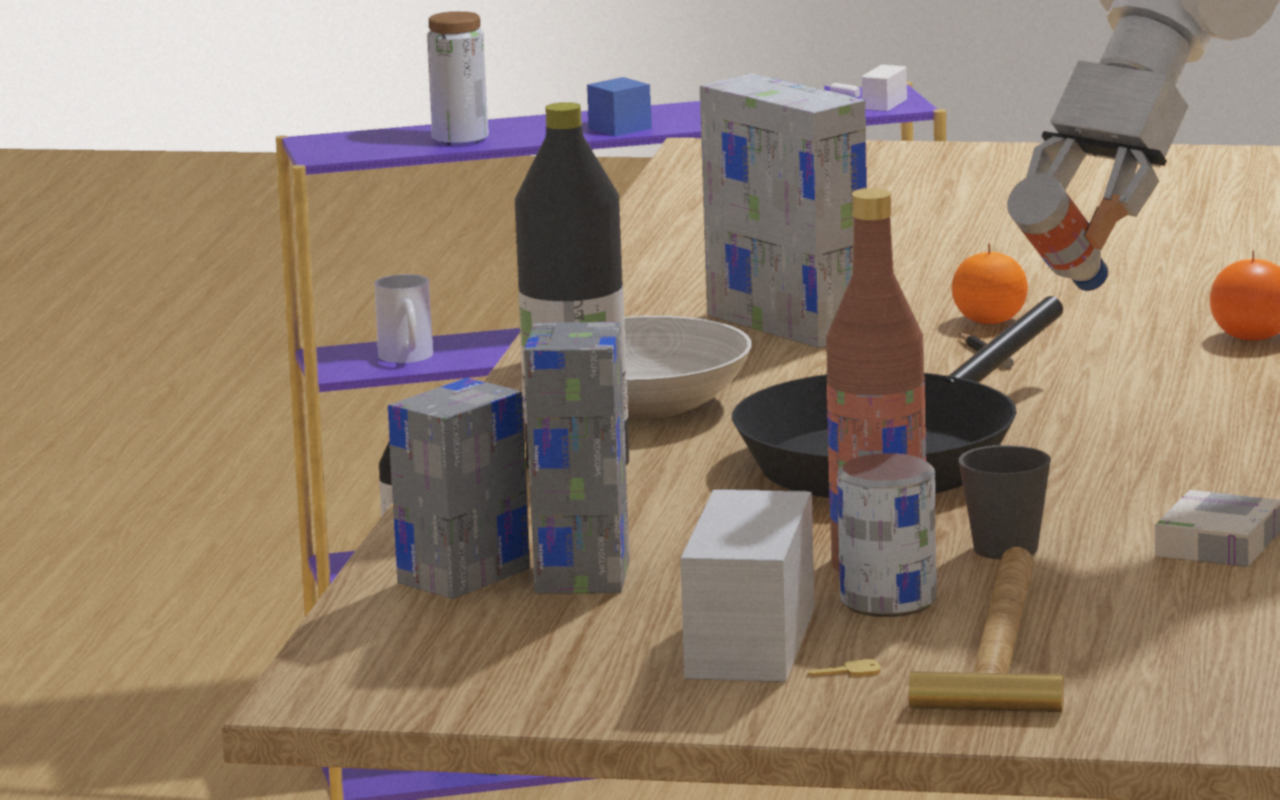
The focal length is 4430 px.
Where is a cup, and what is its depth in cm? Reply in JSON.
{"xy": [1005, 497], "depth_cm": 347.1}
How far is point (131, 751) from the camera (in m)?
5.60
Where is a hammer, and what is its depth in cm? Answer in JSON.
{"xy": [994, 658], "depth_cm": 321.9}
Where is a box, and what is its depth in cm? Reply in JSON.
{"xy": [577, 457], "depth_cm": 342.2}
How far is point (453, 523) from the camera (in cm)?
343.8
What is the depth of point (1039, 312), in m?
3.90
